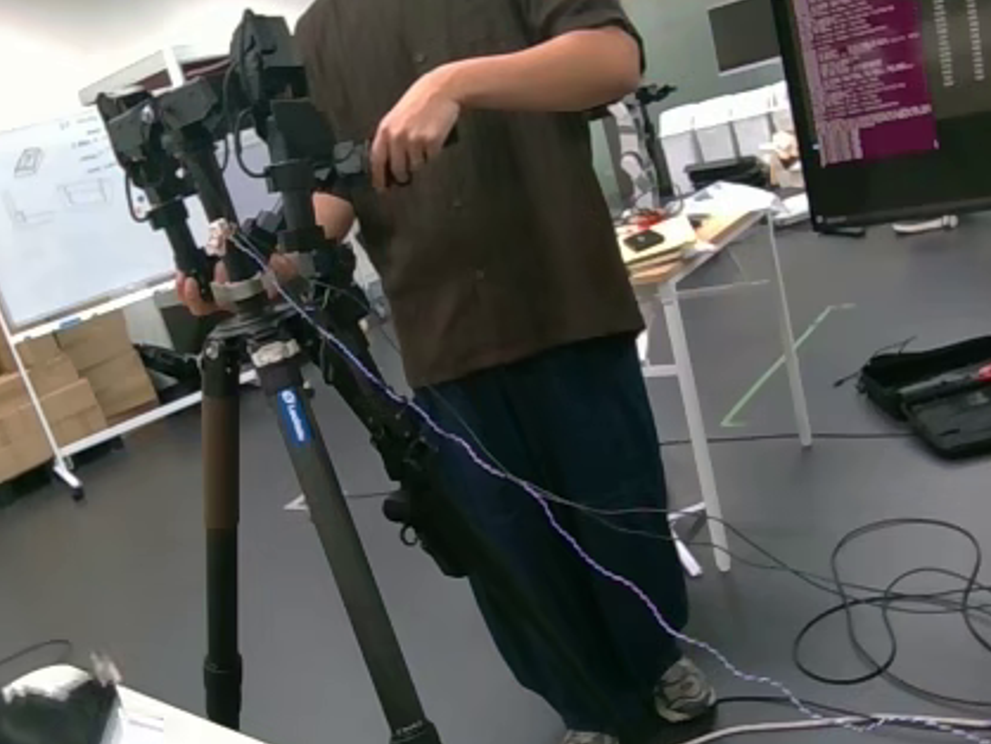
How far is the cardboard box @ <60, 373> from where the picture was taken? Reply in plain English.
The distance from the camera to the cardboard box @ <60, 373> comes out to 175.3 inches.

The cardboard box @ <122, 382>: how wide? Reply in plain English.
To fit around the cardboard box @ <122, 382>, the fingers should spread 10.0 inches.

